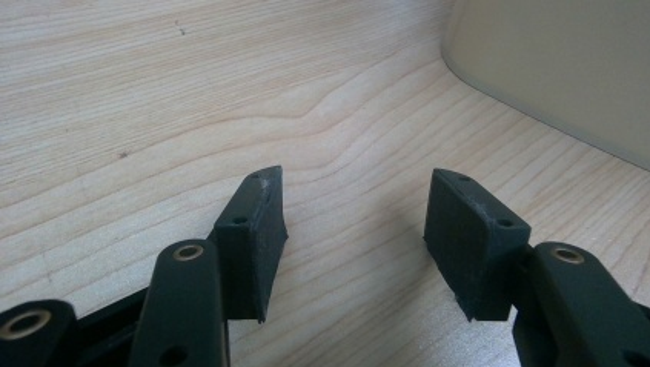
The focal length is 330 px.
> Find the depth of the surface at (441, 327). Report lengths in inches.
~3.8 inches.
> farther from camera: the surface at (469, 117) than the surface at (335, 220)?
Yes.
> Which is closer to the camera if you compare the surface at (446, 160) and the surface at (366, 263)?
The surface at (366, 263).
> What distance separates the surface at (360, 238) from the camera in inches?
~4.3 inches.
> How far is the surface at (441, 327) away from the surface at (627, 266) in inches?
~2.7 inches.
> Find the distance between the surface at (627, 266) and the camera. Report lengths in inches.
~4.3 inches.
